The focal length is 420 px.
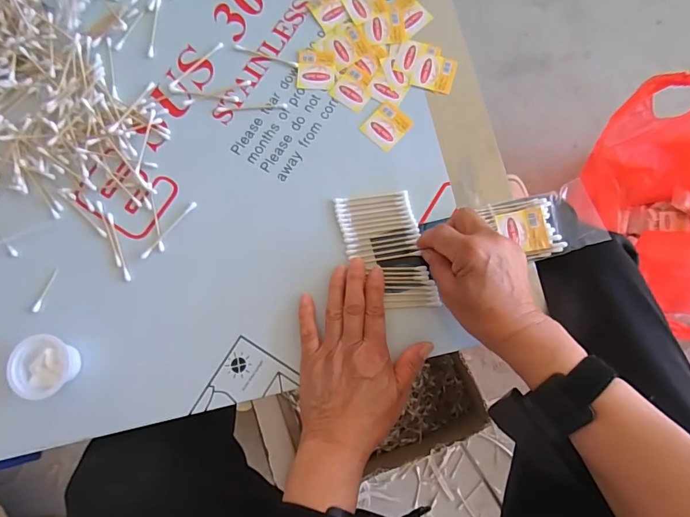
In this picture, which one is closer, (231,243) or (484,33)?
(231,243)

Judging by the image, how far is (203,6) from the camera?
472 mm

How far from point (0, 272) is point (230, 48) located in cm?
31.9

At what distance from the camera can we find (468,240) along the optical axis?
1.037 feet

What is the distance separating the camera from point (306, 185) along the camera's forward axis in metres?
0.42

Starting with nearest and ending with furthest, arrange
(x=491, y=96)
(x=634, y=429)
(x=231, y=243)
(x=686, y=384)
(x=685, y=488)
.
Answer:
(x=685, y=488)
(x=634, y=429)
(x=686, y=384)
(x=231, y=243)
(x=491, y=96)

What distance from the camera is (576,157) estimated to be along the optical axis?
85.5 cm

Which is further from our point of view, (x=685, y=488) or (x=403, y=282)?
(x=403, y=282)

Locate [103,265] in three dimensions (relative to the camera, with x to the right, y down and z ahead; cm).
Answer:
(-23.1, 0.7, 42.2)

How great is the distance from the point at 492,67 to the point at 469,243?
0.76 m

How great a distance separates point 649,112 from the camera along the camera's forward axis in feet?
2.30

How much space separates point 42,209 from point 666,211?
0.96m

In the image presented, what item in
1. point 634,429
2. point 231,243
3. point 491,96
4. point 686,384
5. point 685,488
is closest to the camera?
point 685,488

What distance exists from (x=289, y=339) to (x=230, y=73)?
0.29 metres

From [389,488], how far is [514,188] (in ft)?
2.05

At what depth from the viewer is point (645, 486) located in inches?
9.21

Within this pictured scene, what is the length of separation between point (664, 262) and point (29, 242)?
0.88 meters

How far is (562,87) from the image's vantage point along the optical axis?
888mm

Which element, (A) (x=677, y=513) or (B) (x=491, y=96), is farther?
(B) (x=491, y=96)

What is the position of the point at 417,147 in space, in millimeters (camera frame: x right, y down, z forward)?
(74, -113, 421)

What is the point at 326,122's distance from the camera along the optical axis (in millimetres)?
435

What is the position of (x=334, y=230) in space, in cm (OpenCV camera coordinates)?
(-0.9, -2.7, 41.1)

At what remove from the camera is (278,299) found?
15.86 inches
